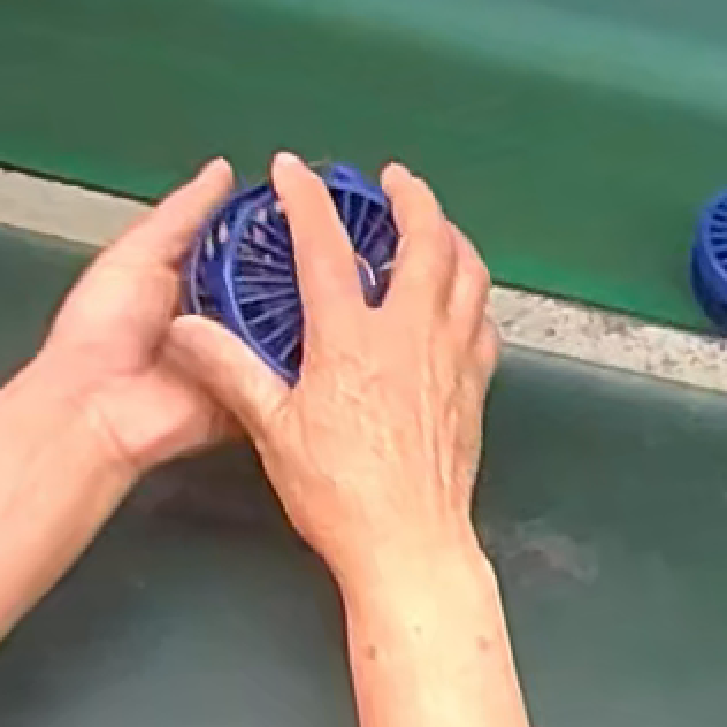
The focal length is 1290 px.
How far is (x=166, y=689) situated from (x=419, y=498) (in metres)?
0.169

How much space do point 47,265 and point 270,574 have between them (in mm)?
196

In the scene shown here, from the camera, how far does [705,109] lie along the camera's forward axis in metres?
0.759

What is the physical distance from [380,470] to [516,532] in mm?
119

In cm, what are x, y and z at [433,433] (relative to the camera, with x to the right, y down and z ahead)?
(2.6, 2.6, 46.6)

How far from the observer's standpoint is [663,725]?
0.520m

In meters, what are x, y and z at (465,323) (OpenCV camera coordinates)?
(0.040, -0.015, 0.497)

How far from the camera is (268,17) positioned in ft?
2.616

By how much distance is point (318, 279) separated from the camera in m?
0.490

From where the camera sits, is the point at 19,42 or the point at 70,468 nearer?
the point at 70,468

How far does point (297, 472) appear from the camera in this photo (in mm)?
467

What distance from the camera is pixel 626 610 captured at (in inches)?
21.41

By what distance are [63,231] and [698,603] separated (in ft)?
1.193

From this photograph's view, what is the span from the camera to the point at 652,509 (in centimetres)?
56.3

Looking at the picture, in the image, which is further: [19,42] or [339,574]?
[19,42]

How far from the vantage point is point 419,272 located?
495 mm

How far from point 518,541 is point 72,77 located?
0.424 meters

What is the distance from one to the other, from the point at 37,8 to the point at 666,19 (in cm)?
37.8

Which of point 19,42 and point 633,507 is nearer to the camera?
point 633,507

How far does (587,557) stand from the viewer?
55.2cm

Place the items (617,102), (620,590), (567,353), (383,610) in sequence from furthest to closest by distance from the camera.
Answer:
(617,102) > (567,353) > (620,590) > (383,610)

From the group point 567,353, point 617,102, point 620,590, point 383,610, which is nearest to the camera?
point 383,610

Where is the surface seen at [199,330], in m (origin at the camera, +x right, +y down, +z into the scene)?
(-0.060, -0.012, 0.475)
